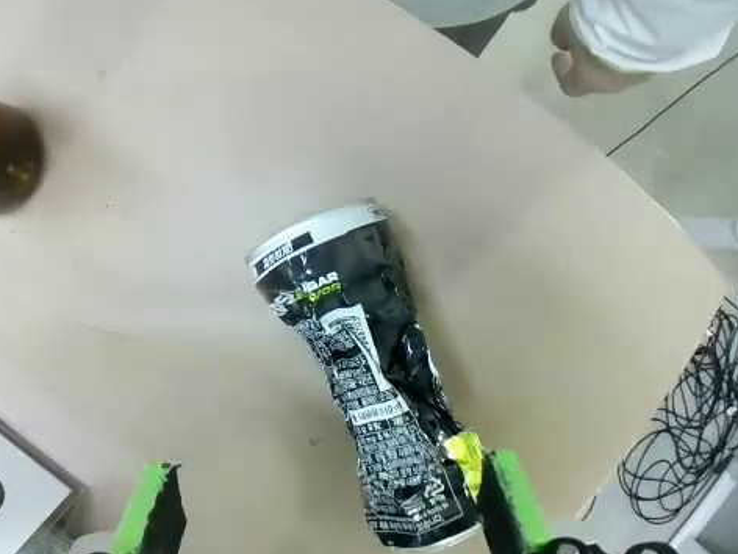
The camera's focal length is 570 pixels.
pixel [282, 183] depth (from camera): 9in
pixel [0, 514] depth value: 8in
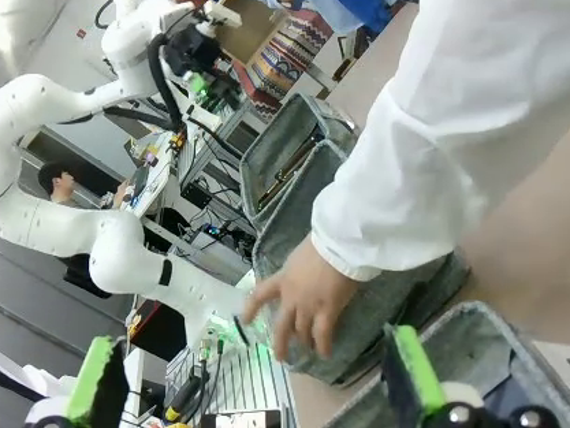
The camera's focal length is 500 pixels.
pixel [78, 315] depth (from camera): 170in
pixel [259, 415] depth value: 33in
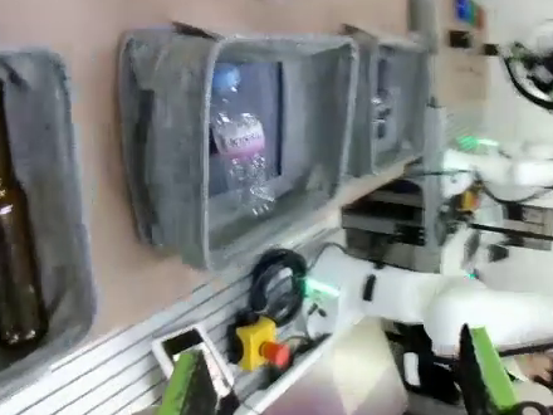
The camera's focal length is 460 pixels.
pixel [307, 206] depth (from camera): 23in
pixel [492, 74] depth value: 121in
